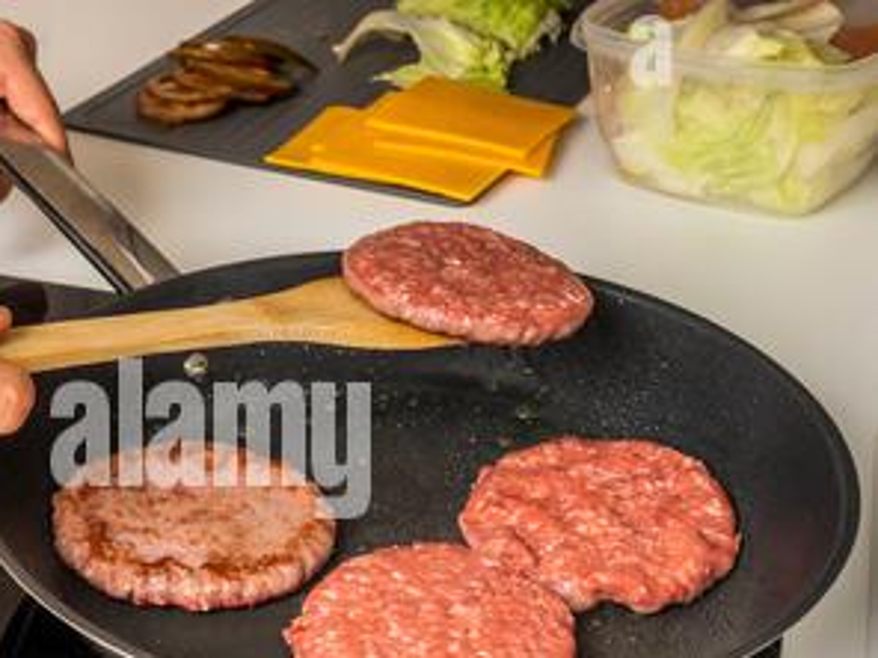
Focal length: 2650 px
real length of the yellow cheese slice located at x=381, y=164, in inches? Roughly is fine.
Approximately 4in.

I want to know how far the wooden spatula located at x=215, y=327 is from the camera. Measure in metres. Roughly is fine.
Somewhere near 0.92m.

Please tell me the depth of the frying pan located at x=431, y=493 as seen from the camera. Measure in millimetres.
Roughly 951mm from the viewpoint.

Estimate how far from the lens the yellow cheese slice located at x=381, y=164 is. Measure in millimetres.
The yellow cheese slice located at x=381, y=164 sits about 1182mm away.

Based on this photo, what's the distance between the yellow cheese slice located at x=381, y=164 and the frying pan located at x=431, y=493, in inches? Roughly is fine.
Just about 11in.

